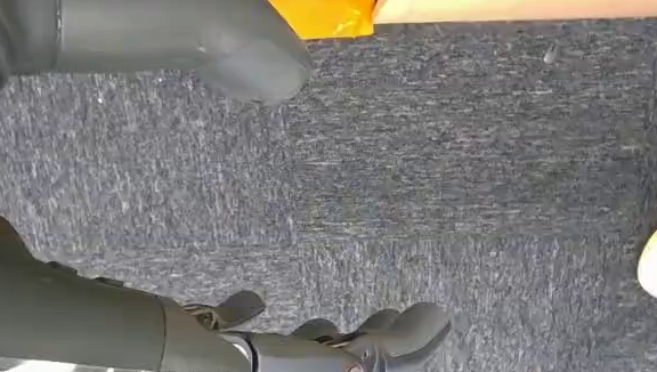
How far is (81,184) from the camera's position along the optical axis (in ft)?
2.518

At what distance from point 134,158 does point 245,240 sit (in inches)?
8.44

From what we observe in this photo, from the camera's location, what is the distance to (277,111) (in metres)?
0.725

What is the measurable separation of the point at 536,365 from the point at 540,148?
38.0 centimetres

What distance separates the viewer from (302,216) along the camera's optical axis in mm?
772

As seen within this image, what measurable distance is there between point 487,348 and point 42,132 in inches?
31.46

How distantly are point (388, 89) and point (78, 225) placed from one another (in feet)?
1.764

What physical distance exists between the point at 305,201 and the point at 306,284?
0.475 ft

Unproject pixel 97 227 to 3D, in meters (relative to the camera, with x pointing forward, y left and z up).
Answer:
(0.788, 0.376, -0.068)

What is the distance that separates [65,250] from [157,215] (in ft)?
0.580

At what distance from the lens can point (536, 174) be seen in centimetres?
74.2

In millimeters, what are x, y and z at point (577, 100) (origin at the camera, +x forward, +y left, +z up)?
(711, -353, 120)

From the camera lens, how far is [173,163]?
0.753m

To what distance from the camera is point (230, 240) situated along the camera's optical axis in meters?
0.788

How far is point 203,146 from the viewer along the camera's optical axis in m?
0.744

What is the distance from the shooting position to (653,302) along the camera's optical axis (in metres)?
0.796

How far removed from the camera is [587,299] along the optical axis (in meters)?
0.798

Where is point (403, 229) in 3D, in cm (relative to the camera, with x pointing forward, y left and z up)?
(77.5, -11.6, -6.9)
